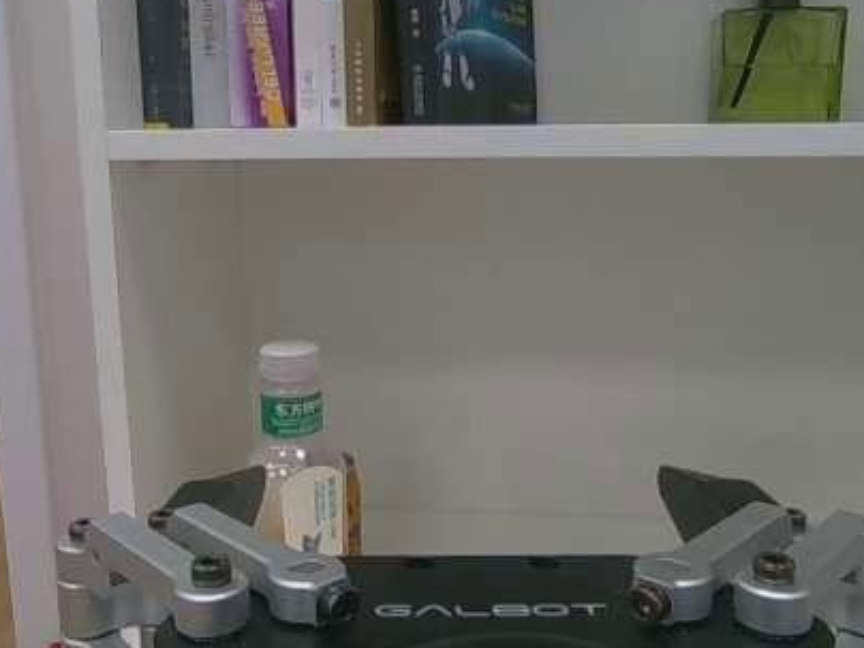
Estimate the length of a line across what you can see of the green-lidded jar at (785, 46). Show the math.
Physical size ≈ 9.3 cm
Endpoints: (717, 42), (843, 50)
Apparent size = √((843 − 717)² + (50 − 42)²) = 126 px
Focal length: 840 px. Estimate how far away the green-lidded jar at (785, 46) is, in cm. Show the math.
Depth = focal length × physical size ÷ apparent size = 840 × 9.3 ÷ 126 = 62.0 cm
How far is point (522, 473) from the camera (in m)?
0.763
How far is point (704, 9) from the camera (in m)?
0.675
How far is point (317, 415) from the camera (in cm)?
54.9
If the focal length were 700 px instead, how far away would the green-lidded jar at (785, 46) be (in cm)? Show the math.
Depth = focal length × physical size ÷ apparent size = 700 × 9.3 ÷ 126 = 51.7 cm
